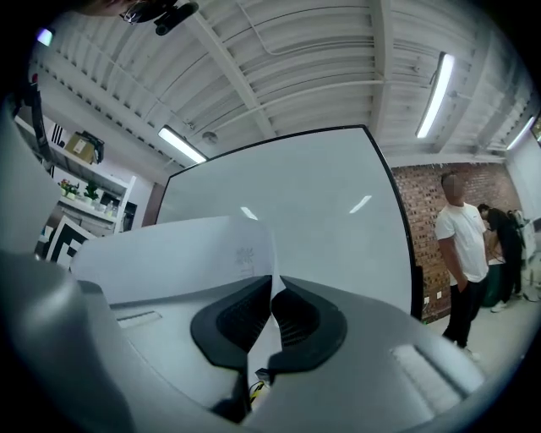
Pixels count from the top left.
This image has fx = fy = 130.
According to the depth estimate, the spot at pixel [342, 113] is 48.6 inches from the camera.
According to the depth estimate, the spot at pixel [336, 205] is 13.7 inches from the camera.
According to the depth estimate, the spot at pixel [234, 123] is 56.0 inches from the camera.
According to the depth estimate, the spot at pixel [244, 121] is 55.0 inches from the camera.
